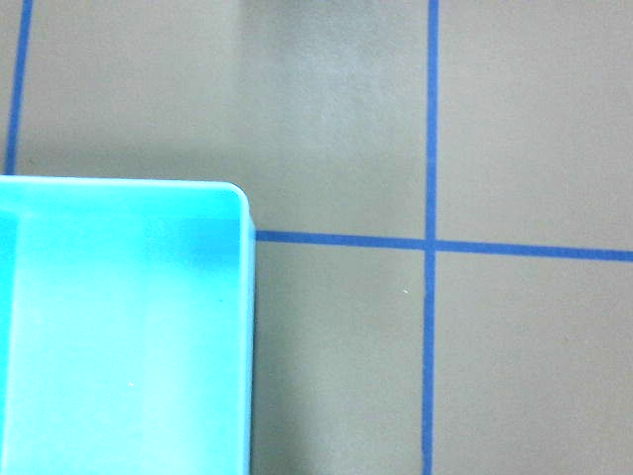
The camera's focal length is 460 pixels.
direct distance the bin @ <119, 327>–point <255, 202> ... 18.5 cm.
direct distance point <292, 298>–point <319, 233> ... 7.3 cm.
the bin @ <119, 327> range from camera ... 45.6 cm.
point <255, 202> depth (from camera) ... 47.9 cm.
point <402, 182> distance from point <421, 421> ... 24.1 cm.
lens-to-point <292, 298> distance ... 46.0 cm.
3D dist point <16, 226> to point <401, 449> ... 44.8 cm.
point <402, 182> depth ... 48.1 cm.
